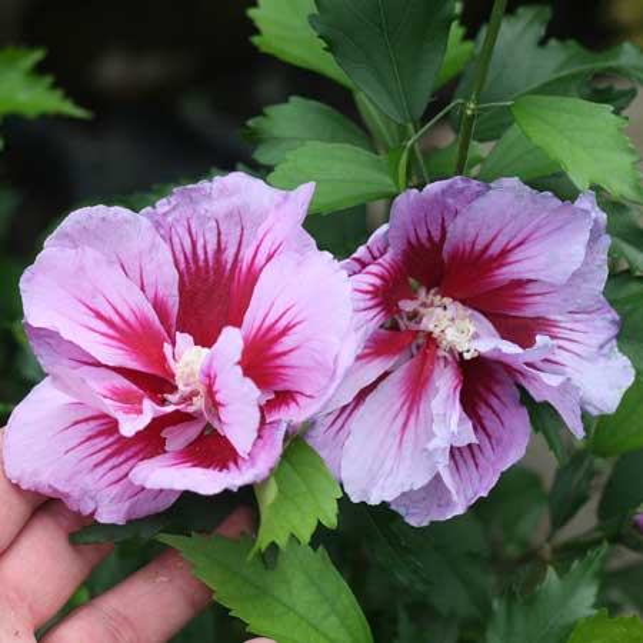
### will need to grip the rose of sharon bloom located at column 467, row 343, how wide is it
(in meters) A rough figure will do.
0.09 meters

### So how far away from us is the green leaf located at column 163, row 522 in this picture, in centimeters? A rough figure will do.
46 centimeters

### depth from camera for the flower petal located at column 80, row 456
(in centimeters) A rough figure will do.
45 centimeters

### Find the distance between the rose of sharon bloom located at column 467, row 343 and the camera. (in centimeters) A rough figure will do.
45 centimeters

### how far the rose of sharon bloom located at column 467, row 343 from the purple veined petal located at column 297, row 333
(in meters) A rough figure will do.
0.05 meters

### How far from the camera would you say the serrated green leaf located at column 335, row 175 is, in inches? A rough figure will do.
18 inches

